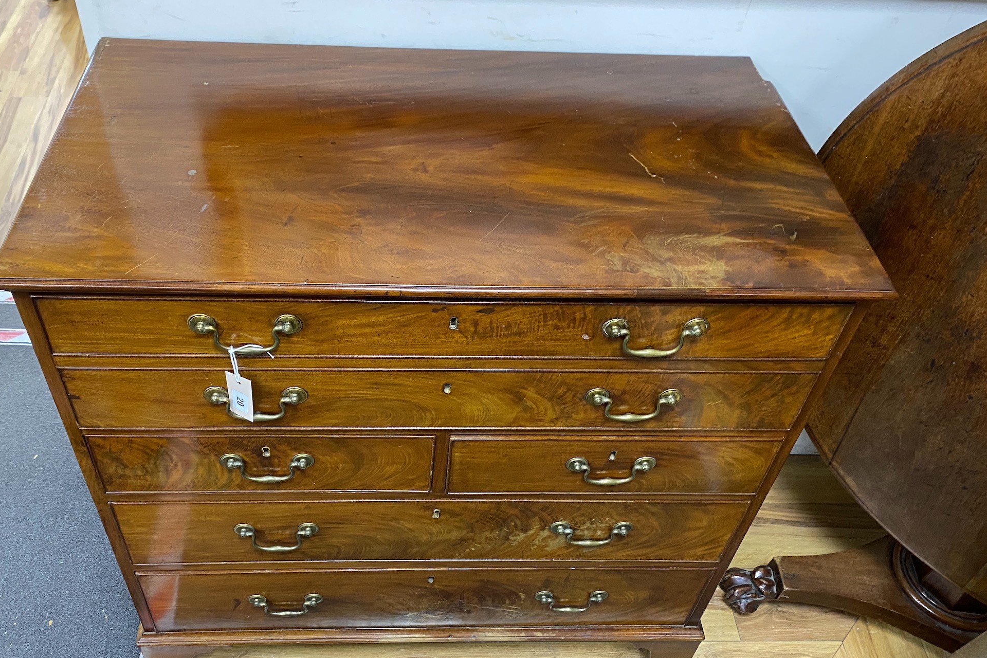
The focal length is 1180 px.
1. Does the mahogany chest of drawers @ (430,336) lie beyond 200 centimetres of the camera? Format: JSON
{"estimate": false}
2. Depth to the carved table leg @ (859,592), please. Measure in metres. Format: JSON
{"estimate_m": 1.894}
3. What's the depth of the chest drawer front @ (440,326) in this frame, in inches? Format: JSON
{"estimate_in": 50.8}
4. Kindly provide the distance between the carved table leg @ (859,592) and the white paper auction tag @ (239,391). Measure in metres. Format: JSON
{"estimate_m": 1.114}
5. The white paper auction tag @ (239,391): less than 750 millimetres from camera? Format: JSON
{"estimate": false}
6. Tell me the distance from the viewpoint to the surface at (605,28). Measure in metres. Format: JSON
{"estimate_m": 1.599}
